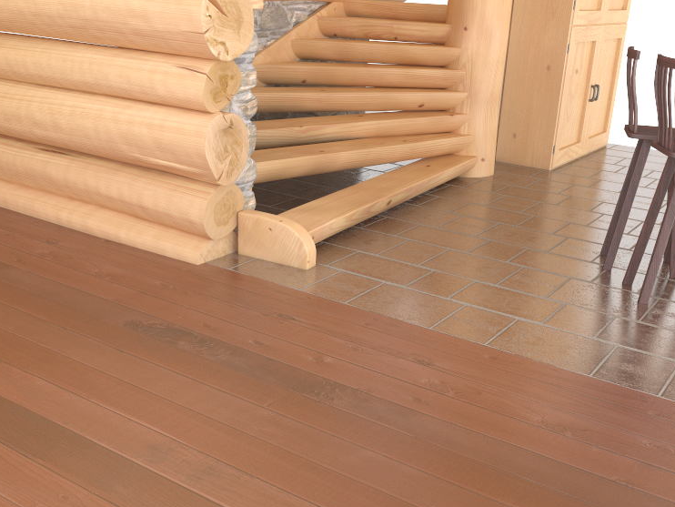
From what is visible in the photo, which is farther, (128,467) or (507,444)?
(507,444)

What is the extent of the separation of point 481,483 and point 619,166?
6.08 m

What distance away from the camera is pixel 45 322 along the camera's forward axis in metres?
3.91

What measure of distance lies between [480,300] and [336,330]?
0.94 metres

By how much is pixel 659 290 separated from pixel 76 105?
3734 mm

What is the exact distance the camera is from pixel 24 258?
4.77m

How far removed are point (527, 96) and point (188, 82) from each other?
4.20 m

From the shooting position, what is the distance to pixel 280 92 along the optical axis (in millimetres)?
6481

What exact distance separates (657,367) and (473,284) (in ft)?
4.03

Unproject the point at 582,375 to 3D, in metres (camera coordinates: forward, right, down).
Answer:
(3.63, 1.11, 0.55)

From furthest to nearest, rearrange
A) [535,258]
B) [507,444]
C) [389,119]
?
[389,119] > [535,258] > [507,444]

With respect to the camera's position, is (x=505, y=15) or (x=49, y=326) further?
(x=505, y=15)

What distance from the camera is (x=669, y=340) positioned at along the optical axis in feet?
13.3

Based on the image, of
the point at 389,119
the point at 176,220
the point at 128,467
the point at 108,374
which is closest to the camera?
the point at 128,467

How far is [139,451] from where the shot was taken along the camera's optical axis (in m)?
2.88

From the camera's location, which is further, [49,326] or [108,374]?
[49,326]

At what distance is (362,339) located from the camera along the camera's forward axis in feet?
12.8

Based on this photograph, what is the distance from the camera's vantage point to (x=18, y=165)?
221 inches

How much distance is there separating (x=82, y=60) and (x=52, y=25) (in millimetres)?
289

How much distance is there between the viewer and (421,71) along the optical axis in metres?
7.03

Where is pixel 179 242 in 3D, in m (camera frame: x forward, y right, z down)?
(4.89, -0.95, -0.07)

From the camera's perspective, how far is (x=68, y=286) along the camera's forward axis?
438 cm

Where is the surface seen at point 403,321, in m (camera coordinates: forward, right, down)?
(4.12, 0.34, 0.35)
